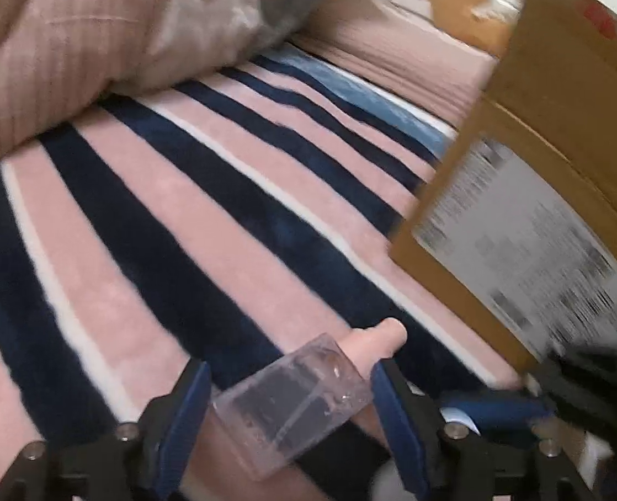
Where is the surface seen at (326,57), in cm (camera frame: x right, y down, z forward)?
(2.9, -28.3, 43.6)

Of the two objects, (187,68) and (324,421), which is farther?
(187,68)

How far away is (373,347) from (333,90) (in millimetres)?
327

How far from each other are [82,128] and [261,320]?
8.55 inches

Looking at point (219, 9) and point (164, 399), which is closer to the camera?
point (164, 399)

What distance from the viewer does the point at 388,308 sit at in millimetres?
174

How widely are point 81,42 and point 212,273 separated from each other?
203 mm

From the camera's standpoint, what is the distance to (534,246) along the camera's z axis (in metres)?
0.135

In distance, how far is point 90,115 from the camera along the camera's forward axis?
0.755ft

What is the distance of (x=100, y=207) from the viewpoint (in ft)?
0.540

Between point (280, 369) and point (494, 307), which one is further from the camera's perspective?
point (494, 307)

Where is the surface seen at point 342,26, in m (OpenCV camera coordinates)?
(0.054, -0.332, 0.420)

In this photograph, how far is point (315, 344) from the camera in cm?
13.1

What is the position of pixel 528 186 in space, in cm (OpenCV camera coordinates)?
(9.8, -3.0, 12.6)

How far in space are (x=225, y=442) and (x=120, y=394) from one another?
0.147 feet

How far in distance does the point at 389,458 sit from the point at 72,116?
1.083 feet

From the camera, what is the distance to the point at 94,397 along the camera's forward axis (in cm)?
10.2

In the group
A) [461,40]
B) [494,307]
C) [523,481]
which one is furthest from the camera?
[461,40]

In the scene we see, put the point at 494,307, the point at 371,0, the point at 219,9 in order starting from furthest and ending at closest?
the point at 371,0
the point at 219,9
the point at 494,307

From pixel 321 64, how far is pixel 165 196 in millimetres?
350

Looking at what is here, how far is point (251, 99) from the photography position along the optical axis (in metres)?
0.298

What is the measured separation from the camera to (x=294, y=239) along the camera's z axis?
0.611 ft

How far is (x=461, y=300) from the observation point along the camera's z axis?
0.178 m
